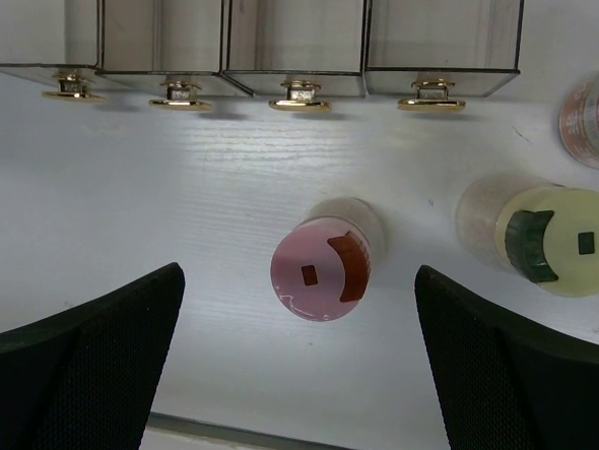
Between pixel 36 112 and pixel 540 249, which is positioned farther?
pixel 36 112

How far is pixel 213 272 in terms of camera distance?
1.021 feet

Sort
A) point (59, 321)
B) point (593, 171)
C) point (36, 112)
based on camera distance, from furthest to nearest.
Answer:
1. point (36, 112)
2. point (593, 171)
3. point (59, 321)

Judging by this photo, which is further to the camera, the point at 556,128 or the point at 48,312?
the point at 48,312

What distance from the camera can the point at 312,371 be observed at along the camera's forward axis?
30.4 cm

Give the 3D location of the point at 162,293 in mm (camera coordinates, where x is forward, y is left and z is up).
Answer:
(133, 45, -22)

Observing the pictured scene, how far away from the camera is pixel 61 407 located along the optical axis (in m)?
0.082

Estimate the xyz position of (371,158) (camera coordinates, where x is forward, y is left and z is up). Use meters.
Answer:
(0.277, -0.050, 0.046)

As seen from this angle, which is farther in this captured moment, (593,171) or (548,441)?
(593,171)

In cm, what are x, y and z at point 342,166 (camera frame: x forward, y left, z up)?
(28.2, -3.1, 4.2)

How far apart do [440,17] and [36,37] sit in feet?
1.009

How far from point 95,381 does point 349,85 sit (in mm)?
204

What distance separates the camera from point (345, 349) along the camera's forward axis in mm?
297

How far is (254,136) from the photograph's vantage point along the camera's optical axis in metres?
0.292

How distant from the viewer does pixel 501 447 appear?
7.9 centimetres

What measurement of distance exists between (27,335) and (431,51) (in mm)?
267

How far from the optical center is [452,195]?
0.269m

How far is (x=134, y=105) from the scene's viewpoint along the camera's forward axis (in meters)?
0.308

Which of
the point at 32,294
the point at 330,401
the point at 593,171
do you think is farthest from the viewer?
the point at 32,294

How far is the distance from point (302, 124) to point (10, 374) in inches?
9.50

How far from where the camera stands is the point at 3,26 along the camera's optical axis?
1.058ft

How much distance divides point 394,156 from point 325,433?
21.7 centimetres

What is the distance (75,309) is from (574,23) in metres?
0.307
